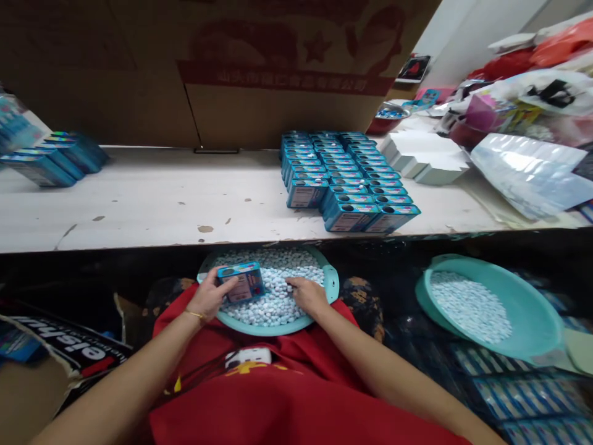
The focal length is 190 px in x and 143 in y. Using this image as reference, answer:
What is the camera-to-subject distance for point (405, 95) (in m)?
1.330

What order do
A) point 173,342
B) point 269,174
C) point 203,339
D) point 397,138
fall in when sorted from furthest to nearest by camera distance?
point 397,138 → point 269,174 → point 203,339 → point 173,342

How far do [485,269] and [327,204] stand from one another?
61.2 cm

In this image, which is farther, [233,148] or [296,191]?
[233,148]

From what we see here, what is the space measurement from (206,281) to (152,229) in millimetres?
201

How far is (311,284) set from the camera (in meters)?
0.407

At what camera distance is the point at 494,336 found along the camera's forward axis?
587mm

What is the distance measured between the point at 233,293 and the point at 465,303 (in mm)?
707

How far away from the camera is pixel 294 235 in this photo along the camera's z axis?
43.0 cm

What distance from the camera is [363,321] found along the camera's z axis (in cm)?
39.8

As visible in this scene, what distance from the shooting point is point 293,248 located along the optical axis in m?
0.530

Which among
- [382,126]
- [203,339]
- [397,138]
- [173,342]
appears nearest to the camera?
[173,342]

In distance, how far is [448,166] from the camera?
1.983 ft

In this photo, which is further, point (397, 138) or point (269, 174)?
point (397, 138)

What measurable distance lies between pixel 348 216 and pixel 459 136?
33.00 inches

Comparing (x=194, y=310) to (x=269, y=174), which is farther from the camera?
(x=269, y=174)

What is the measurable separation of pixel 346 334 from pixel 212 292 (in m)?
0.231

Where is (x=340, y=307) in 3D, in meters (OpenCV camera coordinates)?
(0.091, 0.244, 0.429)

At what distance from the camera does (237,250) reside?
1.615 feet

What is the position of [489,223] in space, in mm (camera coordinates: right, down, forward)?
(491, 3, 556)

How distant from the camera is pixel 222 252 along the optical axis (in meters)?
0.488

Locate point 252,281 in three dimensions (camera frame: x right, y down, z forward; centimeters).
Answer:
(-8.9, 15.4, 37.1)

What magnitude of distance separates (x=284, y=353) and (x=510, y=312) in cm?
72.6
